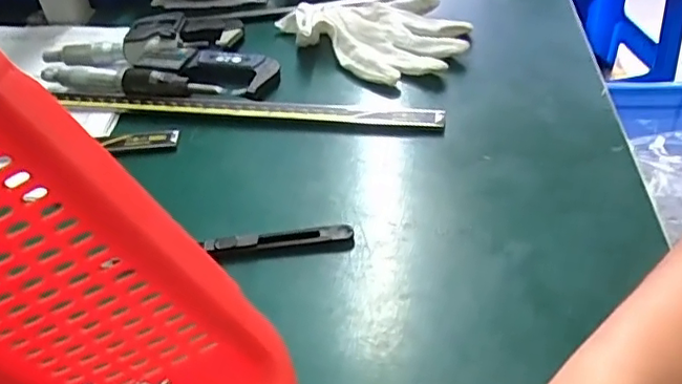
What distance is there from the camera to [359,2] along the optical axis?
0.508m

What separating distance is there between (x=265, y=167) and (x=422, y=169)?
3.97 inches

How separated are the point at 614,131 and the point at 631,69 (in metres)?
1.369

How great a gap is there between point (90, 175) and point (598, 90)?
0.347 meters

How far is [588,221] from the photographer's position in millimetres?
340

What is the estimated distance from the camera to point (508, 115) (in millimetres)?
410

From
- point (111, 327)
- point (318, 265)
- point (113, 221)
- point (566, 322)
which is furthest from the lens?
point (318, 265)

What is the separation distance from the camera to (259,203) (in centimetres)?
38.3

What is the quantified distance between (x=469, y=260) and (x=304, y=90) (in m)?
0.209

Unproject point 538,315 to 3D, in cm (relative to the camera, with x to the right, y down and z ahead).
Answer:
(9.8, 6.1, 30.1)

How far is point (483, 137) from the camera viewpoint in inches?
15.70

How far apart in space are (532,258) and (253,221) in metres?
0.167

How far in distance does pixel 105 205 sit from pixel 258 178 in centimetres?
19.0

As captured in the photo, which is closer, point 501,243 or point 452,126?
point 501,243

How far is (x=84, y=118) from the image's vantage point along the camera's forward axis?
1.449 feet

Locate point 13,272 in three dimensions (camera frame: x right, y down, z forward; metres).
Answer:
(-0.119, 0.029, 0.221)

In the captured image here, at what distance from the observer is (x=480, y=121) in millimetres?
409

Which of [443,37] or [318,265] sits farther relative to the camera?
[443,37]

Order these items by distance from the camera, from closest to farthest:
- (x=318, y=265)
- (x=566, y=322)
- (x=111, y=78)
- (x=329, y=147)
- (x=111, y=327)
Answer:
(x=111, y=327)
(x=566, y=322)
(x=318, y=265)
(x=329, y=147)
(x=111, y=78)

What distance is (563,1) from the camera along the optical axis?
0.505m

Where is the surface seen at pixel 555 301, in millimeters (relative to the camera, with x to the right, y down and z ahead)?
(108, 55, 307)

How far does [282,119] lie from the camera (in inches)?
16.71

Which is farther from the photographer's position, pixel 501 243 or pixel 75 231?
pixel 501 243
